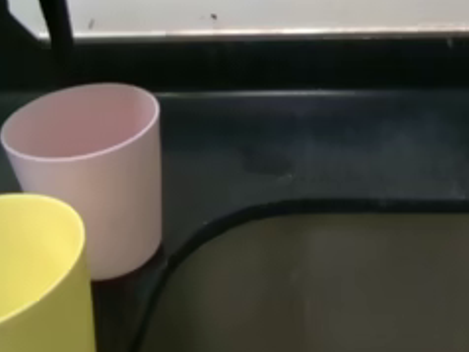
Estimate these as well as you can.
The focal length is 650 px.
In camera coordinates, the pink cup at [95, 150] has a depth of 36.2 cm.
